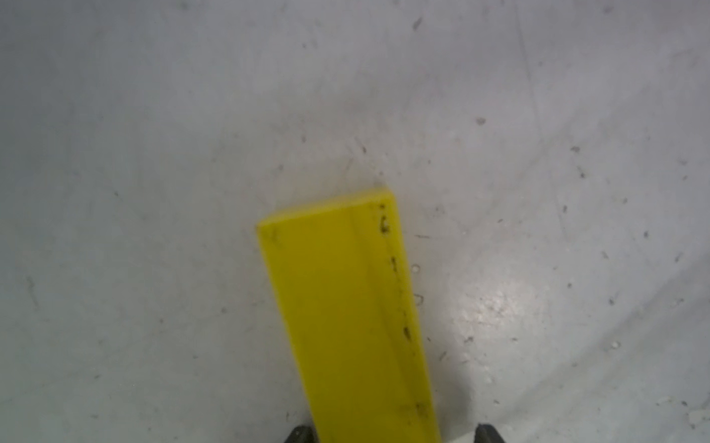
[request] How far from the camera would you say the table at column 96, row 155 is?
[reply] 0.078m.
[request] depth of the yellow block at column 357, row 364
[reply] 0.074m.
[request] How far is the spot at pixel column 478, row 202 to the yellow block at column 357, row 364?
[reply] 0.045m.
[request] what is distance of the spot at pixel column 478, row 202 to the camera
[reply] 0.080m.
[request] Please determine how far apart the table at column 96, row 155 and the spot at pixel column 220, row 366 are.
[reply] 0.053m.
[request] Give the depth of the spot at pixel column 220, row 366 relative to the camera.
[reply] 0.088m.
